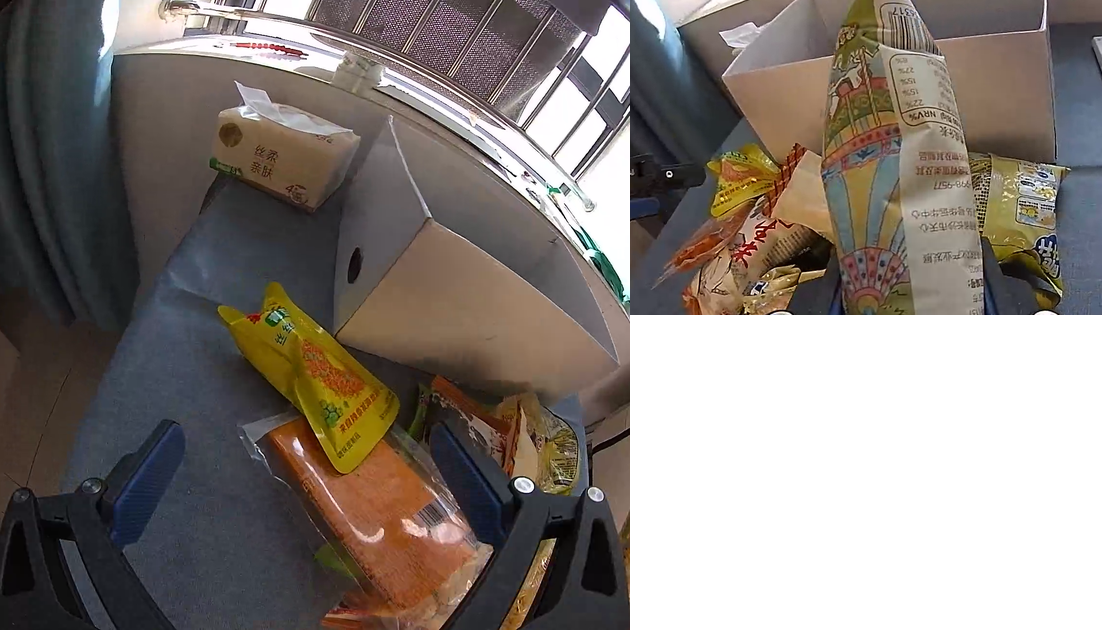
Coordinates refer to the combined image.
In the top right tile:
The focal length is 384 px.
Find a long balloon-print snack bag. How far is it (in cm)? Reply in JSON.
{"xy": [898, 156], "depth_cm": 10.0}
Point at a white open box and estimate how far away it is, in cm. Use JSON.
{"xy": [1010, 88], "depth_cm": 27.9}
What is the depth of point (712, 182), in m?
0.418
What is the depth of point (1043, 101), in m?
0.282
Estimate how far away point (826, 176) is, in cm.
11.3
